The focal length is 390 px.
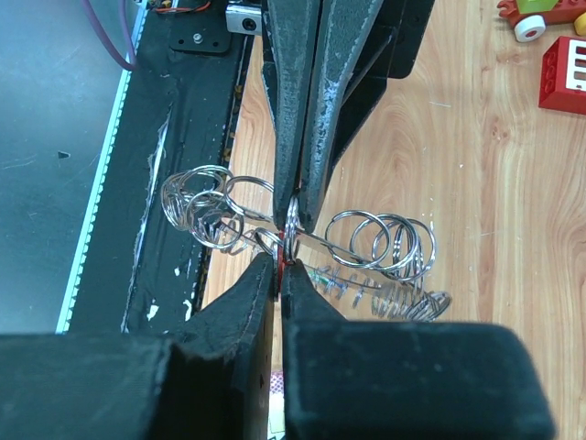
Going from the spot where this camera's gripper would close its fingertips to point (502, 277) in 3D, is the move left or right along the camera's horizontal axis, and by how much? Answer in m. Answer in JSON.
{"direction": "right", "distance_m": 0.203}

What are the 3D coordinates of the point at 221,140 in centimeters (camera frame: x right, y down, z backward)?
(-7.7, -8.5, -41.9)

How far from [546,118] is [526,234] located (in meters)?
0.127

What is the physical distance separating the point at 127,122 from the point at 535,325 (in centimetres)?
45.7

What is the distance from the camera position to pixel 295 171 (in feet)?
0.375

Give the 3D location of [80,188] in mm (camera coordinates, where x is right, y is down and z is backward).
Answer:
(-225, -33, -413)

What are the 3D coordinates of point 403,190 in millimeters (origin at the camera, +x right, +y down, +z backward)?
(111, -30, -395)

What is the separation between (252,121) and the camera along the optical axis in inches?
16.60

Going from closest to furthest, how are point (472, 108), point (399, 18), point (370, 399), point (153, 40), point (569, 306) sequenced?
point (370, 399), point (399, 18), point (569, 306), point (472, 108), point (153, 40)

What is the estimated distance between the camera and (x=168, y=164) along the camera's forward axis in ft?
1.358

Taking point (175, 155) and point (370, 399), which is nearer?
point (370, 399)

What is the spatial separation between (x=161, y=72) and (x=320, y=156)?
0.391 metres

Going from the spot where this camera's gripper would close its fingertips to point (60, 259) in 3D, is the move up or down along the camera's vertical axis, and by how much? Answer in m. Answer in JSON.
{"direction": "down", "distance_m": 0.023}

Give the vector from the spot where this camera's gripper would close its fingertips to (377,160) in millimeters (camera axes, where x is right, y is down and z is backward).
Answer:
(92, -78, -254)

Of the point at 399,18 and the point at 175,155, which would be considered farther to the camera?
the point at 175,155

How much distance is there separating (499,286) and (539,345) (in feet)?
0.200

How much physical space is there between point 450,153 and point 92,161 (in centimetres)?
37.6

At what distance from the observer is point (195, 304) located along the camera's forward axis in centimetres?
38.2

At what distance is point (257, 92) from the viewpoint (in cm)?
42.9

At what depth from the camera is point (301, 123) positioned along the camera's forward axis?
0.111 meters

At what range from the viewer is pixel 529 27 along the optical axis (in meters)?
0.403

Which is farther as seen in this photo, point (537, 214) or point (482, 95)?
point (482, 95)

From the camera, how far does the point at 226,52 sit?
1.442ft

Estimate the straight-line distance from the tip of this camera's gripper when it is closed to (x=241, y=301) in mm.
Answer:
49

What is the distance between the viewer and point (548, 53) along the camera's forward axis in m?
0.406

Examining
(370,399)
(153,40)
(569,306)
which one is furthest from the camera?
(153,40)

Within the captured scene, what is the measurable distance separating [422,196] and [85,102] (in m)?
0.380
